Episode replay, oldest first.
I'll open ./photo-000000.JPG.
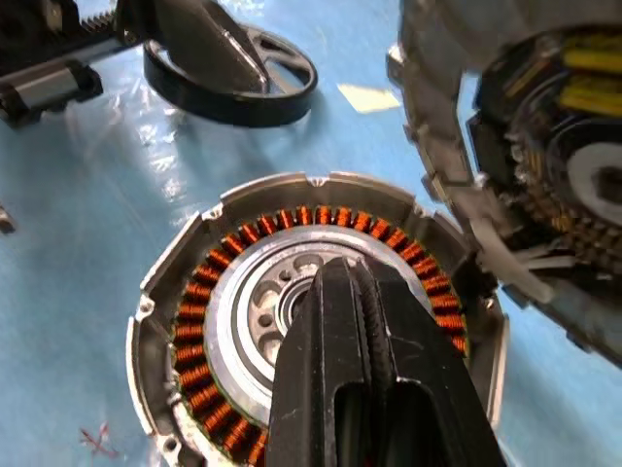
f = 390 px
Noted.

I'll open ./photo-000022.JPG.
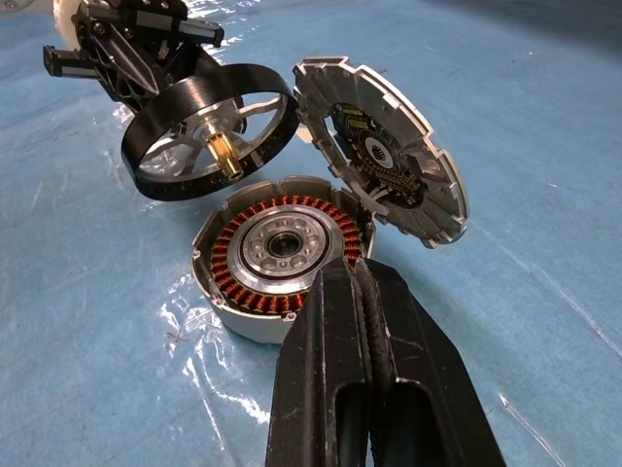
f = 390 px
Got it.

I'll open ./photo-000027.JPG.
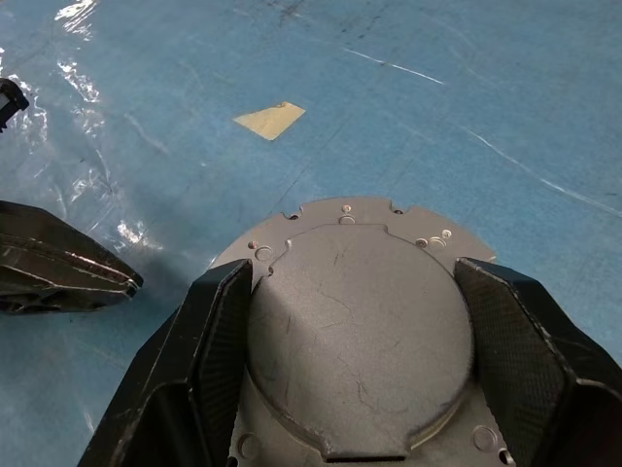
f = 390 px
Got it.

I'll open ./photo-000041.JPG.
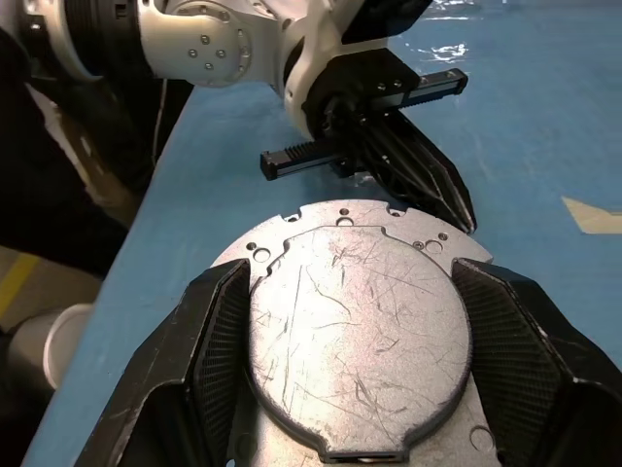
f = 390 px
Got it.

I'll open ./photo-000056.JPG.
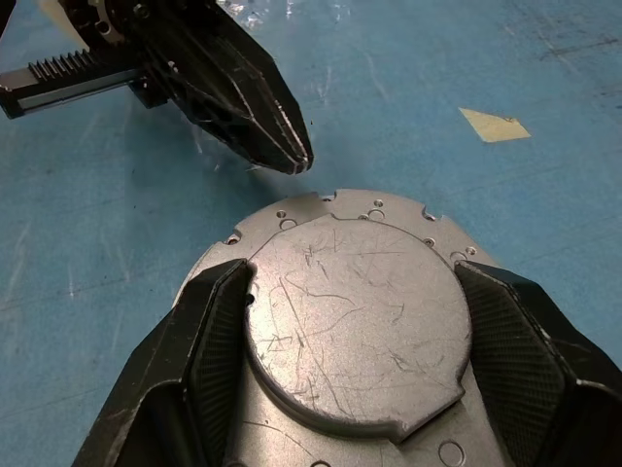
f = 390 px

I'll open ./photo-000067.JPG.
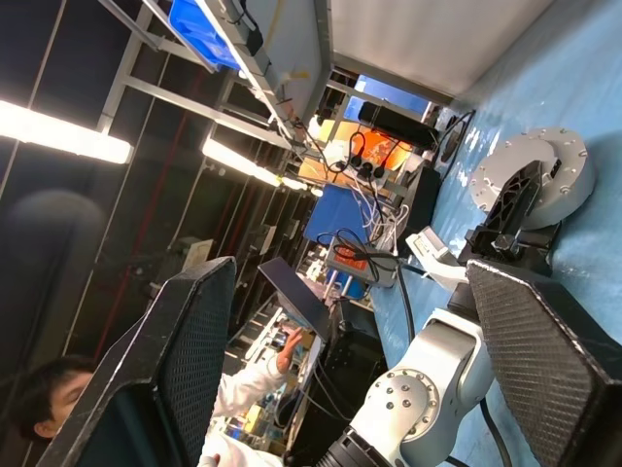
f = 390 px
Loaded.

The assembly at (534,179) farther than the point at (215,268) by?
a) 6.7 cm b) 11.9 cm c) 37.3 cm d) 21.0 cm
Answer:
d) 21.0 cm
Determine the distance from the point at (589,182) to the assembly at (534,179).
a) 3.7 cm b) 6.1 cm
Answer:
a) 3.7 cm
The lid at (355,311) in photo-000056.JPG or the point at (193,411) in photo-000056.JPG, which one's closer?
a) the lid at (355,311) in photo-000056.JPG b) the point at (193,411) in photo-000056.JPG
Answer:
b) the point at (193,411) in photo-000056.JPG
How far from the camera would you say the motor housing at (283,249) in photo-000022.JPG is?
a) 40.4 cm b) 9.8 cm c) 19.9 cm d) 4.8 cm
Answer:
c) 19.9 cm
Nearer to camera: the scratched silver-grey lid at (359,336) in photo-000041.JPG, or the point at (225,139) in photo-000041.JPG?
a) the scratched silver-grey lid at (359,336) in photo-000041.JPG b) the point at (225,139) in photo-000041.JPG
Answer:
a) the scratched silver-grey lid at (359,336) in photo-000041.JPG
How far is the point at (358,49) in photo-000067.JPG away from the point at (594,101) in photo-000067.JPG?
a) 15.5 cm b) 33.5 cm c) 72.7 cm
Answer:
c) 72.7 cm
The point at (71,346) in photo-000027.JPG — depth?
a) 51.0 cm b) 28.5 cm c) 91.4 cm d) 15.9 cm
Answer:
d) 15.9 cm
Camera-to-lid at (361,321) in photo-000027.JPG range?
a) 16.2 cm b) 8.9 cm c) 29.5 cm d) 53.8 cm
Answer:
b) 8.9 cm
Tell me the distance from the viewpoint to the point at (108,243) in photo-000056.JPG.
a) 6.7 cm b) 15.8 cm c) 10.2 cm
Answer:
b) 15.8 cm
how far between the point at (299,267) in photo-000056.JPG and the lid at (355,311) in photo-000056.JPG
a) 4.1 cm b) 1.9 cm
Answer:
b) 1.9 cm
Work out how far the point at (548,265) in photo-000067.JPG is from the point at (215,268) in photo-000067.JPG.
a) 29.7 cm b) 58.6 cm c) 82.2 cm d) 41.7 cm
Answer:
a) 29.7 cm
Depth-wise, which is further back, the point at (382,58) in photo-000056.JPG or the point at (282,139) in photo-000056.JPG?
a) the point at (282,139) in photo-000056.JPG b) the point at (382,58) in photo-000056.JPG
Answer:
b) the point at (382,58) in photo-000056.JPG
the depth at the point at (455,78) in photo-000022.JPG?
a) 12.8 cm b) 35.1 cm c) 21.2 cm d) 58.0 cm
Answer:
b) 35.1 cm
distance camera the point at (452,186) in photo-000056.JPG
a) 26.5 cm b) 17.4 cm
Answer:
b) 17.4 cm
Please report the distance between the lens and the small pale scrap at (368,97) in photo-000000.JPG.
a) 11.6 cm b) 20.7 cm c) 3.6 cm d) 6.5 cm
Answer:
b) 20.7 cm
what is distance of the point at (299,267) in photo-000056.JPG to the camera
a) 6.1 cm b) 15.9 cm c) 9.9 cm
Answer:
c) 9.9 cm
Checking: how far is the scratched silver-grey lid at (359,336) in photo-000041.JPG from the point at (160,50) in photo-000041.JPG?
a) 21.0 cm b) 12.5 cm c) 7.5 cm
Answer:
a) 21.0 cm
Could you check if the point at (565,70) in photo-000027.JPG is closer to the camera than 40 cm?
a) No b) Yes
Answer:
b) Yes
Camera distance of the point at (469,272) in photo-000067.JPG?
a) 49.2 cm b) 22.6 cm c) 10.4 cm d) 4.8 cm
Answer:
c) 10.4 cm
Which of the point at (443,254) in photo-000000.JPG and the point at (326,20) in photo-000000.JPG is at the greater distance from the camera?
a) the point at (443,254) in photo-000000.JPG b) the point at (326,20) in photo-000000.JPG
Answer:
b) the point at (326,20) in photo-000000.JPG
